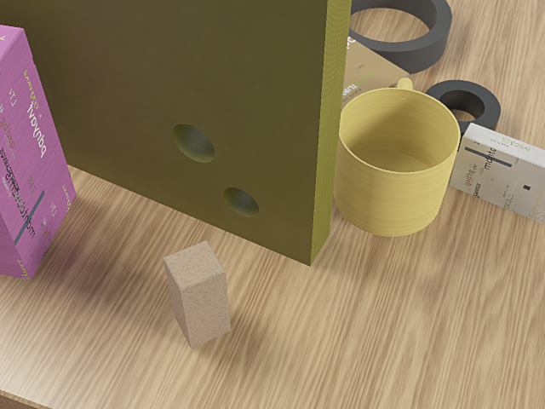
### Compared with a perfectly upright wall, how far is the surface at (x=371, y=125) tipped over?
1 degree.

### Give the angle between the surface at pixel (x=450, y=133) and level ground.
90 degrees.

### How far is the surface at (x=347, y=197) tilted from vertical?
1 degree.

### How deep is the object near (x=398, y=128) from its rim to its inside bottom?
5.5 centimeters.

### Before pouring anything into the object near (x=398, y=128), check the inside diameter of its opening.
7.1 centimeters.

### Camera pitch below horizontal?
50 degrees.

